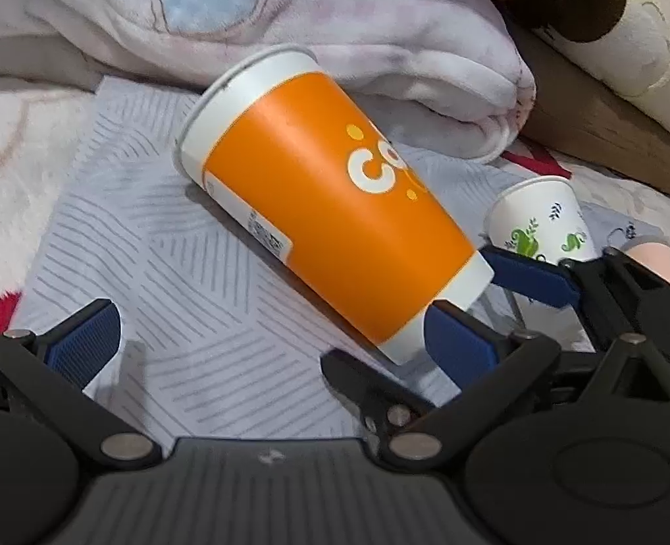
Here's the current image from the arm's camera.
Q1. What is the direct line distance between the spot at pixel 77,102 and the spot at pixel 253,235, in inches? Round it.
A1. The estimated distance from the spot at pixel 253,235 to the spot at pixel 77,102 is 6 inches.

Q2. Estimate the true distance between the spot at pixel 424,263 and the spot at pixel 526,32. (Unit: inches) Round it.
A2. Going straight from the spot at pixel 424,263 to the spot at pixel 526,32 covers 16 inches.

Q3. Distance of the spot at pixel 309,317 from the lens, in inches? Round it.
A3. The camera sees the spot at pixel 309,317 at a depth of 8 inches.

Q4. So how far away from us is the spot at pixel 411,263 in this picture, in inches? Round it.
A4. The distance between the camera and the spot at pixel 411,263 comes out to 7 inches.

Q5. Depth-wise, the spot at pixel 526,32 or the spot at pixel 187,259: which comes first?
A5. Checking the spot at pixel 526,32 against the spot at pixel 187,259, the one with less depth is the spot at pixel 187,259.

Q6. Say how far the spot at pixel 411,263 is from the spot at pixel 309,317. (Unit: inches) Round it.
A6. Taking depth into account, the spot at pixel 411,263 and the spot at pixel 309,317 are 2 inches apart.

